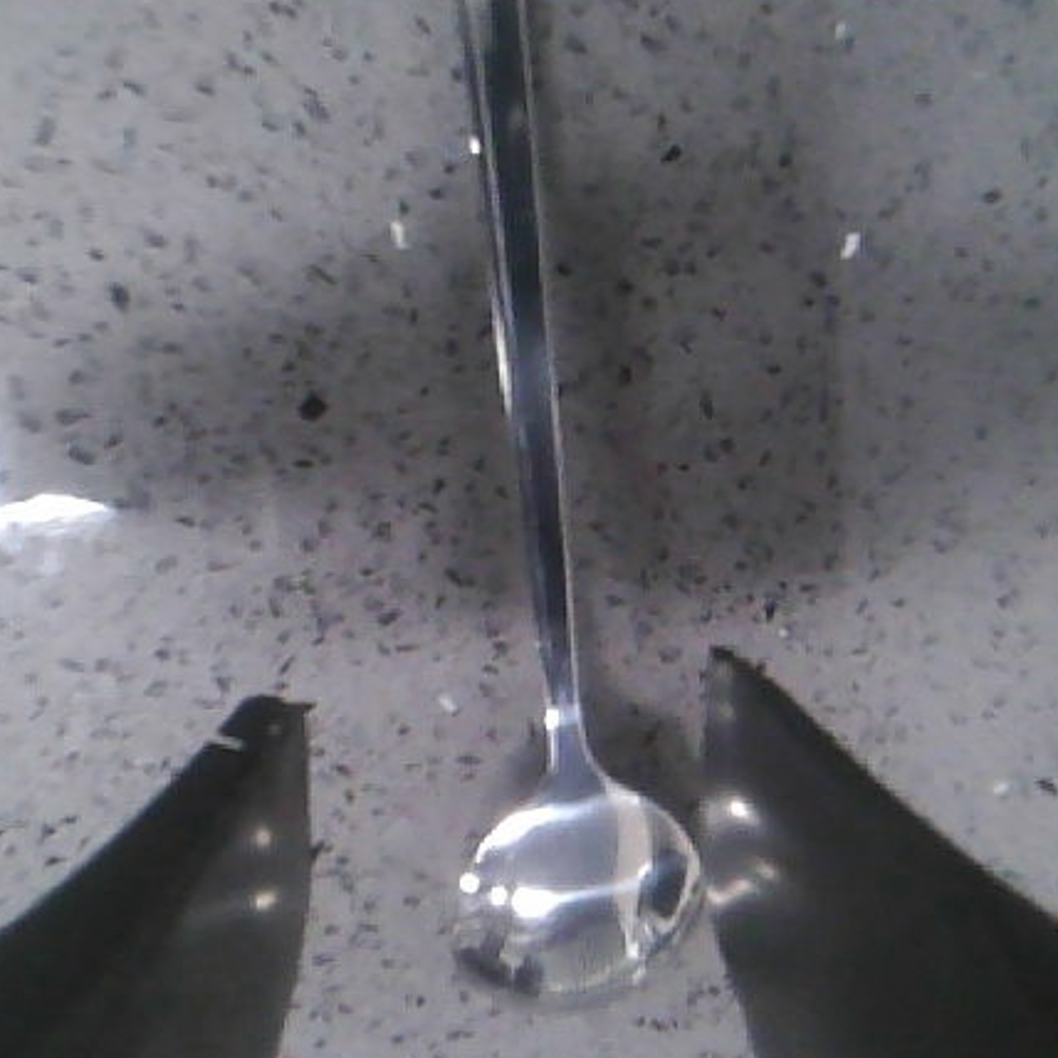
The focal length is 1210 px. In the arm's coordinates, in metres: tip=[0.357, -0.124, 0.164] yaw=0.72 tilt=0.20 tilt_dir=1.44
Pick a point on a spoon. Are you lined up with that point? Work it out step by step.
Spoon: pixel (584, 881)
Going straight down, the gripper lands at: (461, 607)
Gap right in the picture ≈ 0.016 m
Gap up in the picture ≈ -0.044 m
Picture right, in the arm's axes = (cos(yaw), sin(yaw)) = (cos(0.72), sin(0.72)) = (0.752, 0.659)
Picture up, in the arm's axes = (-sin(yaw), cos(yaw)) = (-0.659, 0.752)
Move = gap right × picture right + gap up × picture up = 0.016 × (0.752, 0.659) + (-0.044) × (-0.659, 0.752) = (0.041, -0.023) m
Target = tip + move = (0.357, -0.124) + (0.041, -0.023) = (0.398, -0.147) m
Distance to move = √(0.041² + (-0.023)²) = 0.047 m
Lined up (within 0.02 m)? 0.047 ≥ 0.02, so no
